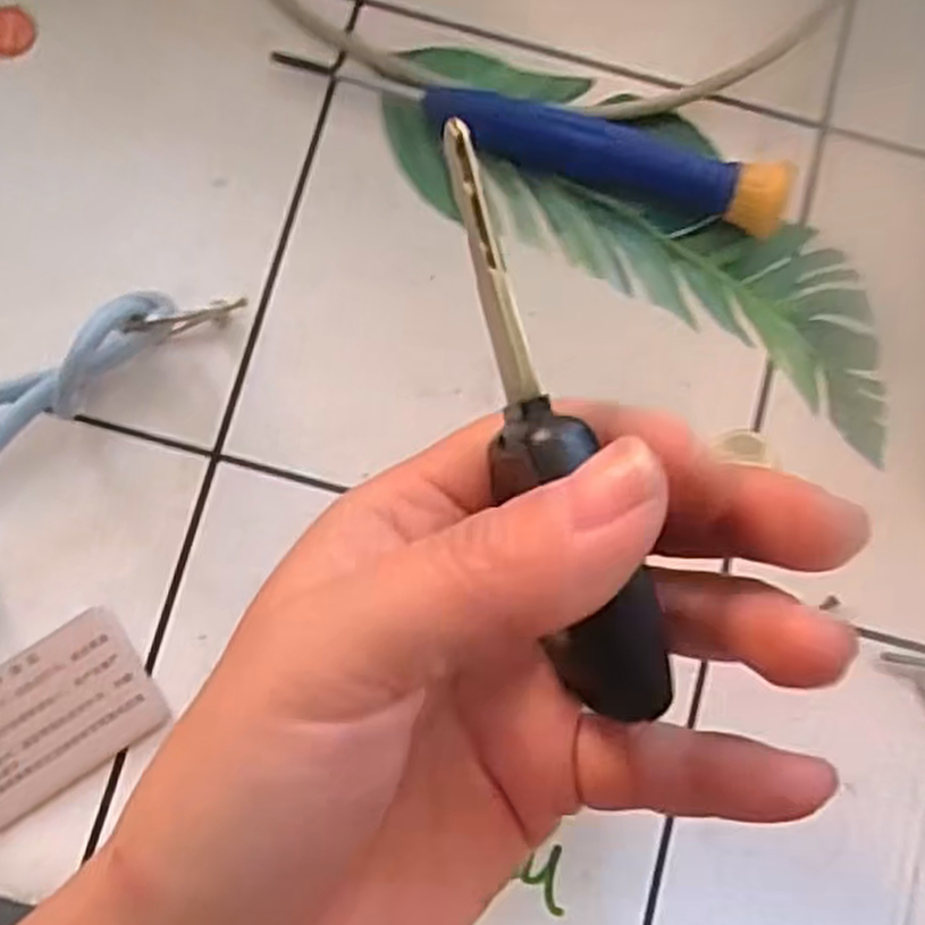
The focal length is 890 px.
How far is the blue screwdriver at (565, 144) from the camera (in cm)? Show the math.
Edges: (337, 78), (789, 190)
Physical size parallel to the image plane ≈ 11.1 cm
Apparent size = √((789 − 337)² + (190 − 78)²) = 466 px
Depth = focal length × physical size ÷ apparent size = 890 × 11.1 ÷ 466 = 21.2 cm
